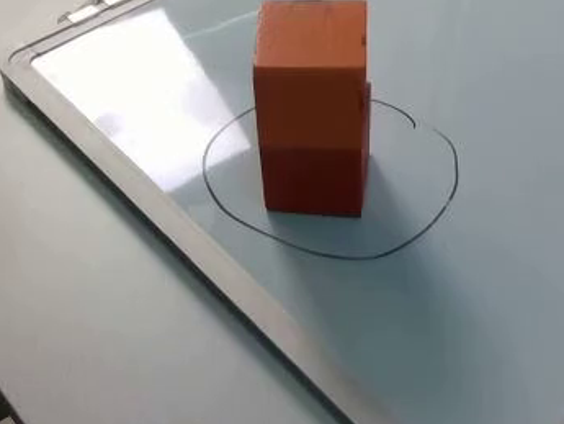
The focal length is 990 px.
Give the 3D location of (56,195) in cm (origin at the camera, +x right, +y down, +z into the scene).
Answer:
(-12.1, -0.9, 53.3)

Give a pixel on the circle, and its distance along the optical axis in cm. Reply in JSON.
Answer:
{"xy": [442, 177], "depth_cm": 52.8}

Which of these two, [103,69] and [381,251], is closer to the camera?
[381,251]

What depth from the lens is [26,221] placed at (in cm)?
51.9

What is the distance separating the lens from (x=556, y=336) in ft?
1.505

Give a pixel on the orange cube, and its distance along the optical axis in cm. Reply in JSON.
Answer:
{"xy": [311, 77], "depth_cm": 43.7}

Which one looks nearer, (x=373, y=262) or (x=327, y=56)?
(x=327, y=56)

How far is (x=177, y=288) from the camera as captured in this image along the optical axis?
0.487 metres

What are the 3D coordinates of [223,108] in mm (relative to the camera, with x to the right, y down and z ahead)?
(-34, -59, 570)

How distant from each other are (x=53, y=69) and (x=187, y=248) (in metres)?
0.169

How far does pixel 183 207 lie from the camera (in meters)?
0.517

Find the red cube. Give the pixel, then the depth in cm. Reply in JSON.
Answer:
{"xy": [311, 177], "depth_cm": 48.8}

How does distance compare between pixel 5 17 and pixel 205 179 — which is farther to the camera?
pixel 5 17

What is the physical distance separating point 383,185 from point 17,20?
0.899ft

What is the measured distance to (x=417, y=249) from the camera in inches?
19.45

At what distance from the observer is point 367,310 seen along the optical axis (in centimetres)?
47.0

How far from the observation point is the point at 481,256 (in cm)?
49.1

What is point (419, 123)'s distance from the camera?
0.556 m

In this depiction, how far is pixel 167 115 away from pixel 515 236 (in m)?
0.205

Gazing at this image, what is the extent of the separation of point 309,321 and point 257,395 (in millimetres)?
44
